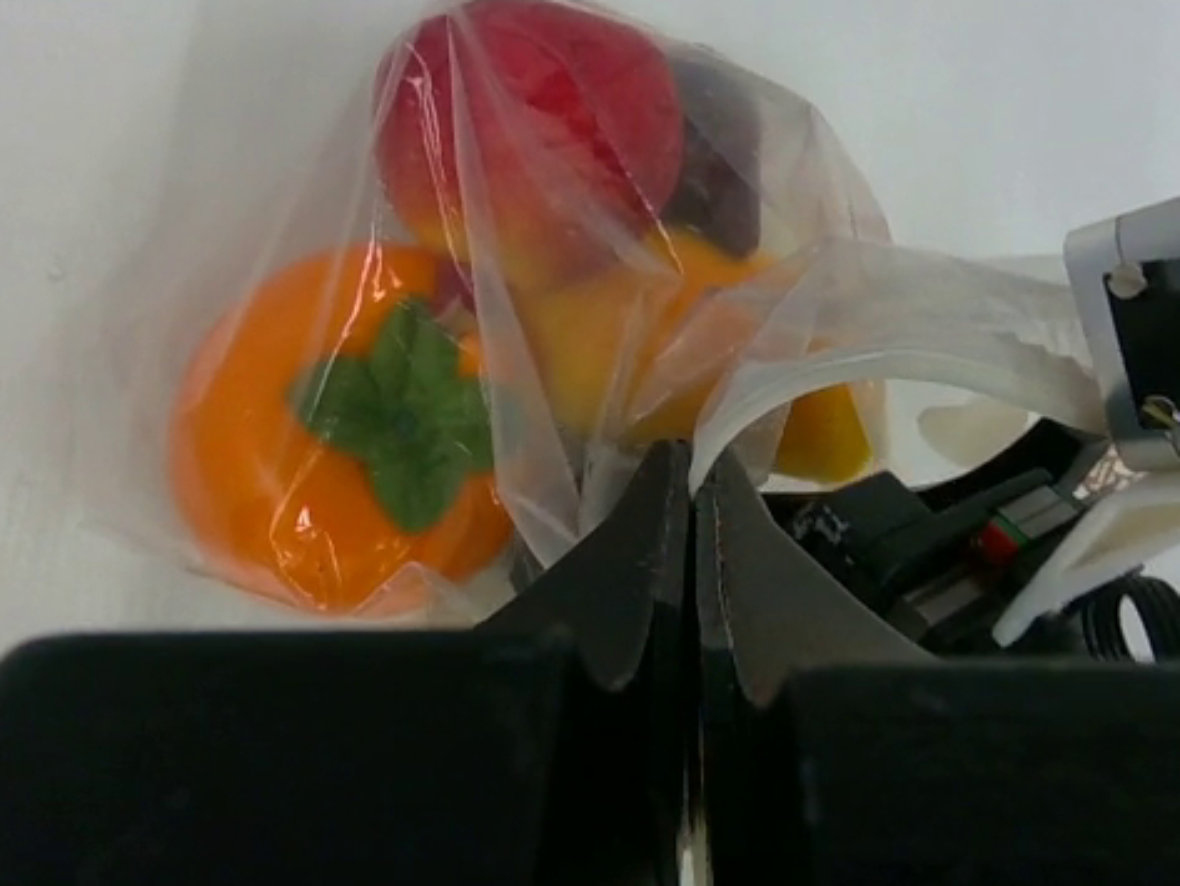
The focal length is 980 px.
- Shove the orange at <288, 522> away from the red fruit at <550, 93>: does it go left or right in this picture?
- Left.
- Suppose a life-size photo of the red fruit at <550, 93> is scaled to the real-world size of the green leaf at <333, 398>. Does it get enlarged?
- No.
- In which direction, leftward or rightward from the camera, would a sideways sweep of the orange at <288, 522> bring it into contact with the red fruit at <550, 93>?
- Rightward.
- Moving the green leaf away from the photo's centre by pushing: which side is the pusher on, left or right?
- Right.
